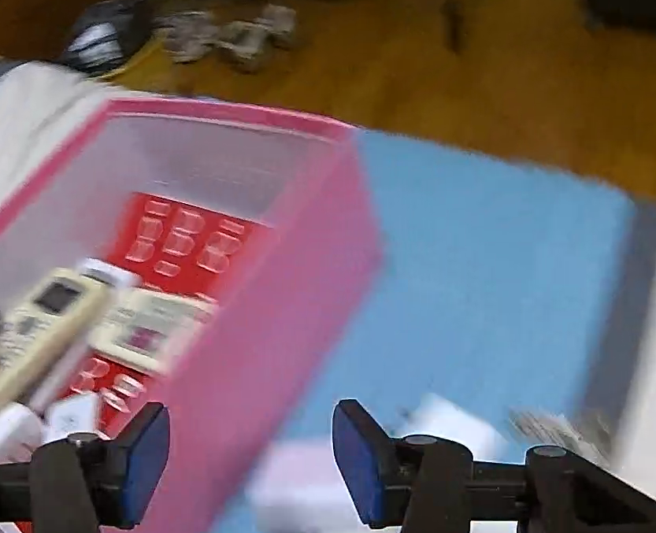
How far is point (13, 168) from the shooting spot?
1.887ft

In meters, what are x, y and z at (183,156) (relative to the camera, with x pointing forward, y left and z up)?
(0.418, 0.104, 0.082)

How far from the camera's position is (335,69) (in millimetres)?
1330

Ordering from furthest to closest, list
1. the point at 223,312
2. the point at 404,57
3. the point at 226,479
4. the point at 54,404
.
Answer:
the point at 404,57 → the point at 54,404 → the point at 226,479 → the point at 223,312

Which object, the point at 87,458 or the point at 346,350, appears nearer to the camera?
the point at 87,458

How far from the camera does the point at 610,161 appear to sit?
1013 mm

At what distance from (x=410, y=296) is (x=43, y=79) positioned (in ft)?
1.990

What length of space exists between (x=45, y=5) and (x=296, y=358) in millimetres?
1100

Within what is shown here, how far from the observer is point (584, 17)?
4.178ft

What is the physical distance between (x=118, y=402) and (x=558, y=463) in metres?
0.298

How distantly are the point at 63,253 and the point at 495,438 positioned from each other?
32.0cm

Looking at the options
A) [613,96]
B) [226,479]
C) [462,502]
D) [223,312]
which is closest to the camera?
[462,502]

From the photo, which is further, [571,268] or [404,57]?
[404,57]

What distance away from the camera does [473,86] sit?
120.8cm

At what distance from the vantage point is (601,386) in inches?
11.90

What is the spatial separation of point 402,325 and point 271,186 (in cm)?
12.7

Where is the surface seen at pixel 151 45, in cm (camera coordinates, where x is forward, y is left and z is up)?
(111.0, 35.1, 45.9)

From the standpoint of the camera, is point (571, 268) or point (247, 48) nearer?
point (571, 268)

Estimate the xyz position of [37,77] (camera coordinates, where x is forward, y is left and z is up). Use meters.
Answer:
(0.706, 0.390, 0.264)

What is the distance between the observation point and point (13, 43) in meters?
1.012

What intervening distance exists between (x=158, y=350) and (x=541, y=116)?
3.315 feet

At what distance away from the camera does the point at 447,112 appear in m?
1.168

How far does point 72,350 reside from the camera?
36.0 cm
